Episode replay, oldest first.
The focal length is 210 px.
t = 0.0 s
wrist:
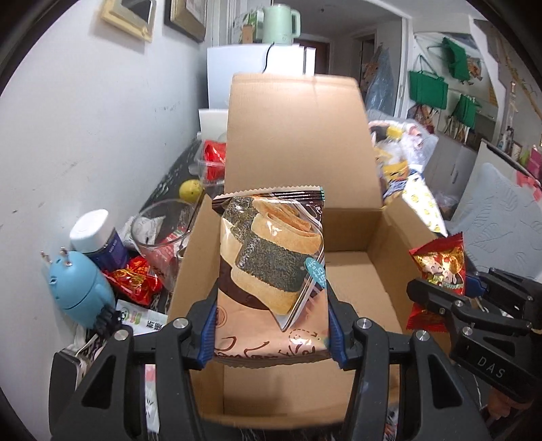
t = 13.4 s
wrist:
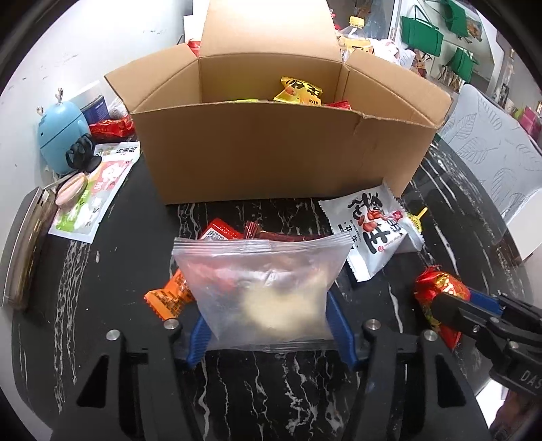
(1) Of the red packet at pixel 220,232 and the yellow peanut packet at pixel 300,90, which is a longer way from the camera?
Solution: the yellow peanut packet
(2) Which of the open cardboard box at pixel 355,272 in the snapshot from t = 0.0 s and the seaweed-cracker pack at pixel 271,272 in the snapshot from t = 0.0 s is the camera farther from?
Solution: the open cardboard box
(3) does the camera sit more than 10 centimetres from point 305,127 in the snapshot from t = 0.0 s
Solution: yes
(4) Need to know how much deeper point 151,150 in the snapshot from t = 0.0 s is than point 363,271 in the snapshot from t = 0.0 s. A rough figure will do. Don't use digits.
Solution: nineteen centimetres
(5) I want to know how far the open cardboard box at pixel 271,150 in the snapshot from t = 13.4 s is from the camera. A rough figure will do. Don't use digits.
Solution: thirteen centimetres
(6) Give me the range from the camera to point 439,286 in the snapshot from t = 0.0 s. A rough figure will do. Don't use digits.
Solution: ten centimetres
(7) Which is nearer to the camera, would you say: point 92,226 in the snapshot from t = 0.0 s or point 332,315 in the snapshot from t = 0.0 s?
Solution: point 332,315 in the snapshot from t = 0.0 s
